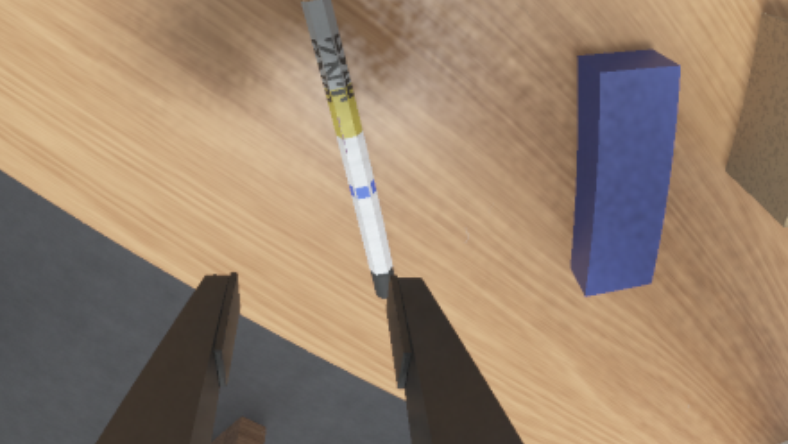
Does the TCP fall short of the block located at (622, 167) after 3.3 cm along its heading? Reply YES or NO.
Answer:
YES
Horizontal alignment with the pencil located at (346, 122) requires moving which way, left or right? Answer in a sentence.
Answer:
It's right for the pencil located at (346, 122).
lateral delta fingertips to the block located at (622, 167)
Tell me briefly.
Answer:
Roughly 10.6 cm to the right.
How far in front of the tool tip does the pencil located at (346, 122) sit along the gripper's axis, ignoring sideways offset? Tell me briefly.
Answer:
7.4 cm from the fingertips.
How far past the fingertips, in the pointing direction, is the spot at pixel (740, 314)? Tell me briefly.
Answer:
About 7.7 cm along the axis.
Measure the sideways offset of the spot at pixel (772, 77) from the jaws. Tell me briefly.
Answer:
For the spot at pixel (772, 77): 17.0 cm to the right.
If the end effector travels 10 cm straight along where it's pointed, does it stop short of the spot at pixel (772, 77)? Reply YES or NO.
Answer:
NO
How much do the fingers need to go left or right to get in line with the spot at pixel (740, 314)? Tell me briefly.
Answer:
Estimate: 23.0 cm to the right.
